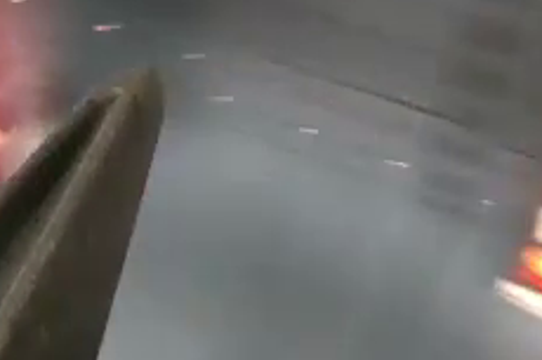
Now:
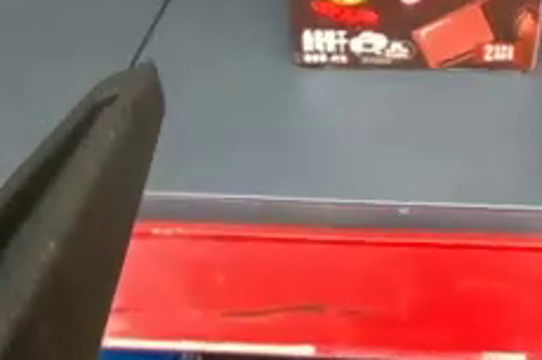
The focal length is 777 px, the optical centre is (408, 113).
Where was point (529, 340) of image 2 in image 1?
out of view
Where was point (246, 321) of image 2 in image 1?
out of view
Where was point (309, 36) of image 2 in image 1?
out of view
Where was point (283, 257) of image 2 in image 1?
out of view
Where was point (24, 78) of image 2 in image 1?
out of view
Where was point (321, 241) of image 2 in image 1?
out of view
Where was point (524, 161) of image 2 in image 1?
out of view
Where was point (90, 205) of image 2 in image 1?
on the gripper
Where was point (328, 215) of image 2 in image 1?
out of view
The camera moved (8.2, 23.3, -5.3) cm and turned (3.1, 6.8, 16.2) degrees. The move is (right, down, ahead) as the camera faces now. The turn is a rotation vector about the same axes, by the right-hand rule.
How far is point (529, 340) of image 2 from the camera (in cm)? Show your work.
Same point in image 1: out of view, so can't triangulate
Estimated depth ~ 23.6 cm
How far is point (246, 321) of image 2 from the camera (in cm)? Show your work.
Same point in image 1: out of view, so can't triangulate
Estimated depth ~ 23.7 cm
